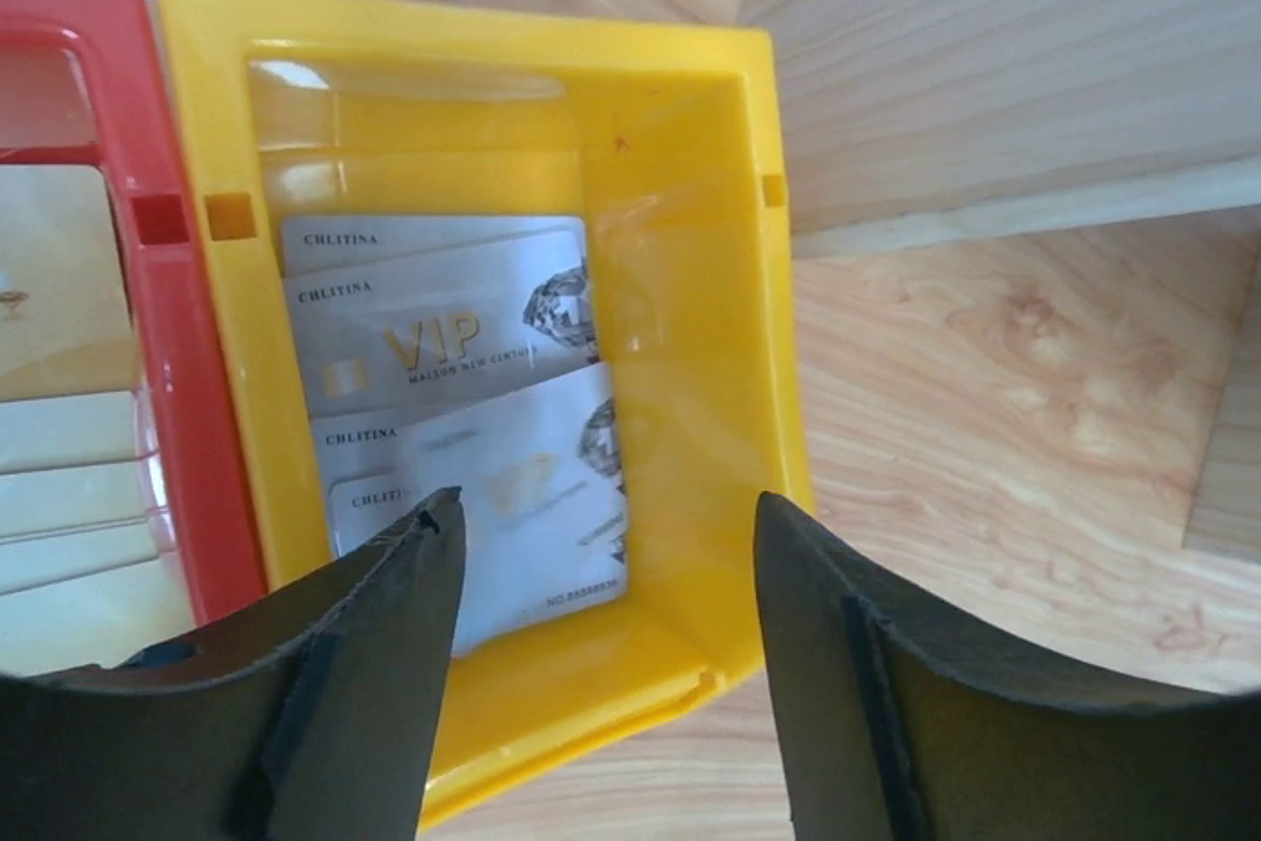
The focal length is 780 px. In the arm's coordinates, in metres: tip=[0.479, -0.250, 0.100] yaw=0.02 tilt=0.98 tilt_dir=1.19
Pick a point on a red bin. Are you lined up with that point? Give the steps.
Red bin: at (206, 444)
Where the gripper would land if lowered straight down: (469, 472)
Offset right in the picture ≈ -0.069 m
Offset up in the picture ≈ 0.012 m
Picture right, in the arm's axes = (cos(yaw), sin(yaw)) = (cos(0.02), sin(0.02)) = (1.000, 0.020)
Picture up, in the arm's axes = (-sin(yaw), cos(yaw)) = (-0.020, 1.000)
Move = offset right × picture right + offset up × picture up = -0.069 × (1.000, 0.020) + 0.012 × (-0.020, 1.000) = (-0.069, 0.011) m
Target = tip + move = (0.479, -0.250) + (-0.069, 0.011) = (0.410, -0.239) m
Length of the move = √((-0.069)² + 0.011²) = 0.070 m
Lined up (within 0.02 m)? 0.070 ≥ 0.02, so no
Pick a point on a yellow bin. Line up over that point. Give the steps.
Yellow bin: at (686, 426)
Where the gripper would land if lowered straight down: (469, 472)
Offset right in the picture ≈ 0.047 m
Offset up in the picture ≈ 0.013 m
Picture right, in the arm's axes = (cos(yaw), sin(yaw)) = (cos(0.02), sin(0.02)) = (1.000, 0.020)
Picture up, in the arm's axes = (-sin(yaw), cos(yaw)) = (-0.020, 1.000)
Move = offset right × picture right + offset up × picture up = 0.047 × (1.000, 0.020) + 0.013 × (-0.020, 1.000) = (0.047, 0.014) m
Target = tip + move = (0.479, -0.250) + (0.047, 0.014) = (0.526, -0.236) m
Length of the move = √(0.047² + 0.014²) = 0.049 m
Lined up to begin with (within 0.02 m)? 0.049 ≥ 0.02, so no
